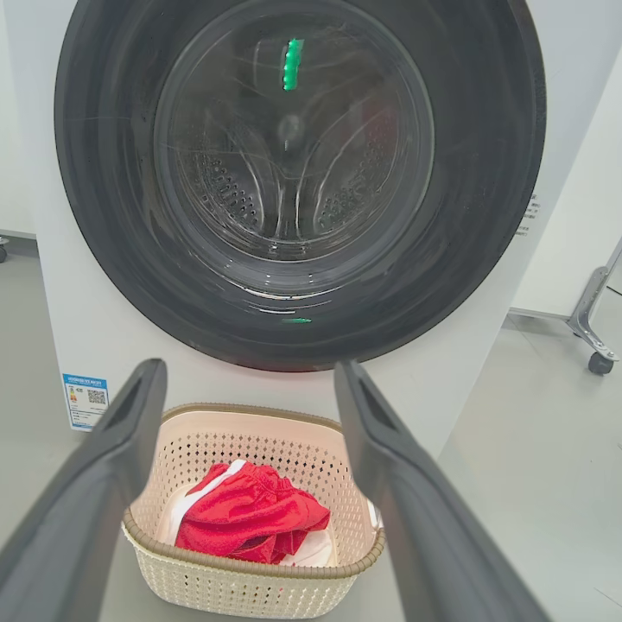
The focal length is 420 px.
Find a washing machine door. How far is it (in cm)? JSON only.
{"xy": [482, 173], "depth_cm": 39.0}
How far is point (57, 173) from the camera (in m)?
0.424
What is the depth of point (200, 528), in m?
0.449
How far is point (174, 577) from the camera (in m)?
0.414
